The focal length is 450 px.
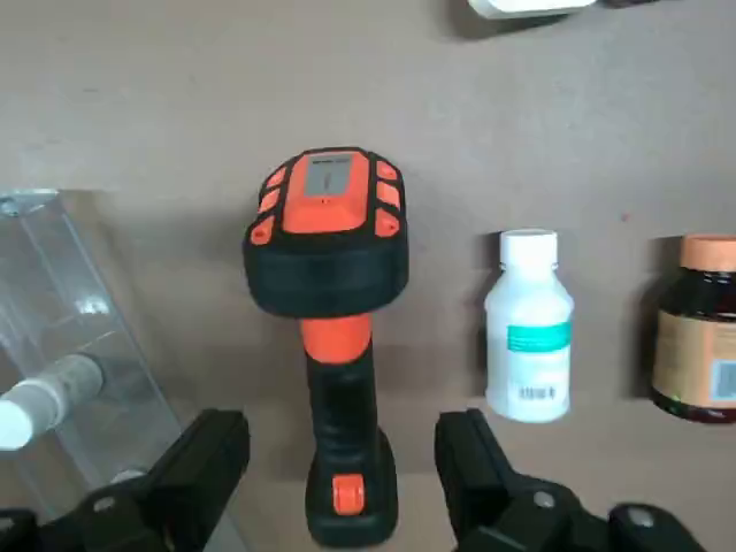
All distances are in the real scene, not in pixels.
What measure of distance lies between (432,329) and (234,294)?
0.120 metres

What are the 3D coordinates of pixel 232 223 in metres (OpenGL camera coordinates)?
(-0.079, 0.032, -0.253)

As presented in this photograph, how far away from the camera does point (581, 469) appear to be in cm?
29.0

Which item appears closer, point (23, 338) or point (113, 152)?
point (113, 152)

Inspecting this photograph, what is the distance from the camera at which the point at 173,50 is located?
231mm

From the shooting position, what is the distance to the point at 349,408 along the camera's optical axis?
198mm

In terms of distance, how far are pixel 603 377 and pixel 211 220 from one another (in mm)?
255

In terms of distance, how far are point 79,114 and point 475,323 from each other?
0.251 m

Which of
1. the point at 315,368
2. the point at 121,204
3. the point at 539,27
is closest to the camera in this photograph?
the point at 315,368

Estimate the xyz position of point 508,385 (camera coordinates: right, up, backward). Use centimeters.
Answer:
(7.3, -5.6, -23.6)

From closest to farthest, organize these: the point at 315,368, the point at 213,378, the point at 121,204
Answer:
the point at 315,368 → the point at 121,204 → the point at 213,378

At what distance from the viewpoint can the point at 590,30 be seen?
229mm

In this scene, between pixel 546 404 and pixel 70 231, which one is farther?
pixel 70 231

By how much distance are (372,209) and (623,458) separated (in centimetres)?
24.4

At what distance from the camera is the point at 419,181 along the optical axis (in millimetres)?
248

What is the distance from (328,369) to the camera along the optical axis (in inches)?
7.53

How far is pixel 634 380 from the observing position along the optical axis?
276 mm

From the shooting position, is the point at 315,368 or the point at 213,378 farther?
the point at 213,378

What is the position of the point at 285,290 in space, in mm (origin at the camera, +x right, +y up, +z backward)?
(-32, -4, -166)

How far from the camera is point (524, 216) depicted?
0.828 ft

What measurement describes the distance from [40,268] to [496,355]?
266mm

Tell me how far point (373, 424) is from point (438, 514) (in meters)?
0.135

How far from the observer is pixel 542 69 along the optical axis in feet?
0.767
